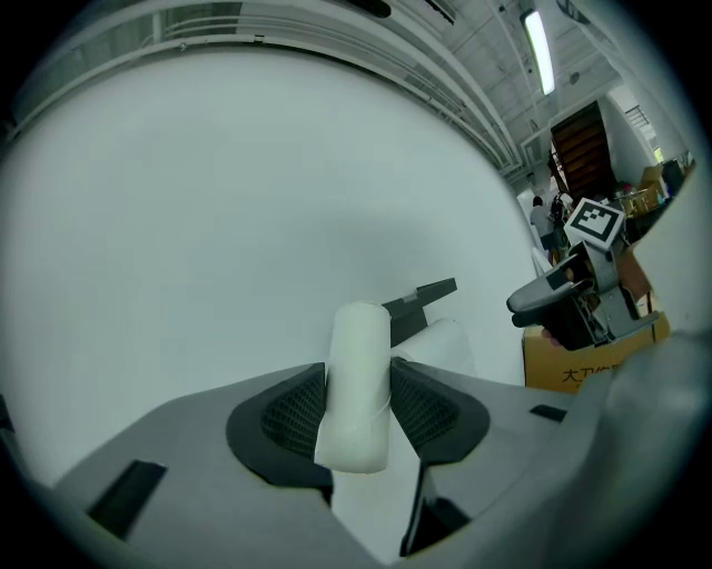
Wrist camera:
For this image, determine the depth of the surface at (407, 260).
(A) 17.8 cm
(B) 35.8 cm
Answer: (B) 35.8 cm
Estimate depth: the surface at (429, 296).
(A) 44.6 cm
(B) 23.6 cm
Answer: (B) 23.6 cm
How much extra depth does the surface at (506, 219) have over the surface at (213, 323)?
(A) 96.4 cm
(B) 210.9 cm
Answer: (A) 96.4 cm
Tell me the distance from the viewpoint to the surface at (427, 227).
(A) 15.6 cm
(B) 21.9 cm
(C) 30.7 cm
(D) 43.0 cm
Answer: (D) 43.0 cm
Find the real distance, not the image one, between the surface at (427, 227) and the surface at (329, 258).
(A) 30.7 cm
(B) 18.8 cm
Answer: (A) 30.7 cm
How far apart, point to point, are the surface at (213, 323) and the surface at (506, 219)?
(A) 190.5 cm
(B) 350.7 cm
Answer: (A) 190.5 cm
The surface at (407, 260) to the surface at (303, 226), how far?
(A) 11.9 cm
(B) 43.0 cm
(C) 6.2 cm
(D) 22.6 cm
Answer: (D) 22.6 cm
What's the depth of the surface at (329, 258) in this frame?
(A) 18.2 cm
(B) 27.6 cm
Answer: (B) 27.6 cm
